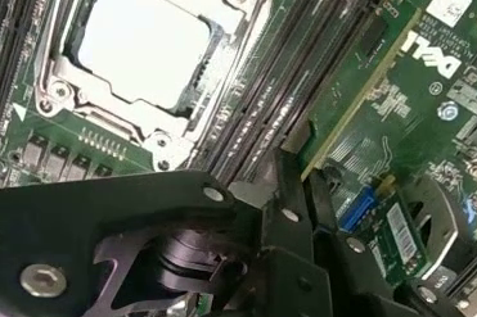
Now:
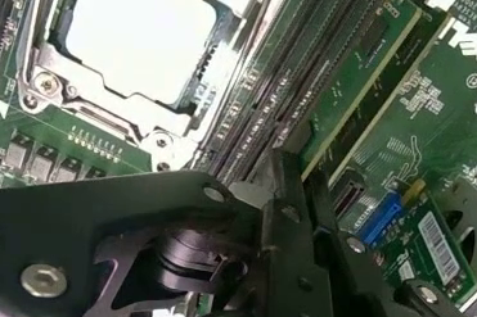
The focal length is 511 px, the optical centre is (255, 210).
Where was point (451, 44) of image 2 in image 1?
[415, 56]
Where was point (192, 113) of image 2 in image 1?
[188, 117]
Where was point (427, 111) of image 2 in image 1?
[396, 114]
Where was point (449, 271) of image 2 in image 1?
[408, 252]
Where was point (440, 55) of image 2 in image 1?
[405, 66]
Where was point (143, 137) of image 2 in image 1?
[145, 138]
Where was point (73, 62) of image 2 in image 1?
[85, 72]
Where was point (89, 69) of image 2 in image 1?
[98, 78]
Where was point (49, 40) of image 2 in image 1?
[64, 53]
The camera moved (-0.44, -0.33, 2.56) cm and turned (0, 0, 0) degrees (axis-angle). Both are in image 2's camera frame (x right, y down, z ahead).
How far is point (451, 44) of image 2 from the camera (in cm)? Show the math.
Same point in image 1: (415, 56)
Lens distortion: small
Without the rotation = (415, 56) rotated by (0, 0, 0) degrees = (415, 56)
Parallax in x = 415 - 451 = -36 px
Pixels from centre = 415 - 255 = 160 px
Depth = (focal length * move right - pixels from centre * move ahead) / parallax = (511 * (-0.44) - 160 * 2.56) / (-36) = (-224.84 - 409.6) / (-36) = -634.44 / (-36) = 17.6 cm
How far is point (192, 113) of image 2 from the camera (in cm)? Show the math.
Same point in image 1: (188, 117)
Lens distortion: small
Without the rotation = (188, 117) rotated by (0, 0, 0) degrees = (188, 117)
Parallax in x = 188 - 192 = -4 px, too small to triangulate
Estimated depth ≈ 18.8 cm
